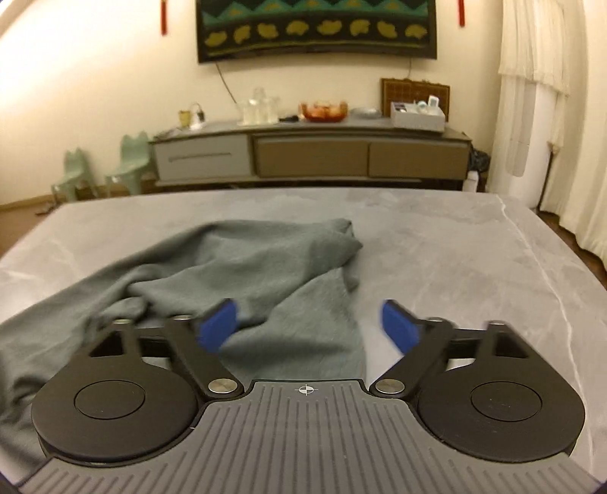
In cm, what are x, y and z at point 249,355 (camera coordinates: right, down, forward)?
(-5.2, 9.7, 23.1)

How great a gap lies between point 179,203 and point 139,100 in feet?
5.81

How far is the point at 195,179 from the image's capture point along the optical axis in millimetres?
1612

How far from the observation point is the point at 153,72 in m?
1.53

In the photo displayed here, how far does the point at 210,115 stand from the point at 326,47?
89.0 centimetres

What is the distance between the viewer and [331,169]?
1469mm

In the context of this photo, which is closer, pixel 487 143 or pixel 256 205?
pixel 256 205

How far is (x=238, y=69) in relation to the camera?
1.53m

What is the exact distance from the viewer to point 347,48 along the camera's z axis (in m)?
1.35

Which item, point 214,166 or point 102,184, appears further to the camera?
point 102,184

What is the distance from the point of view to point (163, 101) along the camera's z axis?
5.424ft

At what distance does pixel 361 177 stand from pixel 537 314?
1289 mm

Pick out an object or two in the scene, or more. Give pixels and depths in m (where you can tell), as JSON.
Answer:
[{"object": "grey-green garment", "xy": [242, 277]}, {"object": "grey marbled table", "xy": [455, 250], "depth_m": 0.381}, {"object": "patterned hanging", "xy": [318, 30], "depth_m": 1.290}, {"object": "long low sideboard", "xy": [311, 151], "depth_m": 1.435}]

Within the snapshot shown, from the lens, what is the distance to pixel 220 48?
138.2 cm

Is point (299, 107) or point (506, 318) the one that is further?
point (299, 107)

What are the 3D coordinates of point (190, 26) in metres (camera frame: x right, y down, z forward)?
(-0.799, -1.470, 1.350)

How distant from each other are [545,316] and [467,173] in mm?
1385

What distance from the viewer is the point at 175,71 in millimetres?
1534
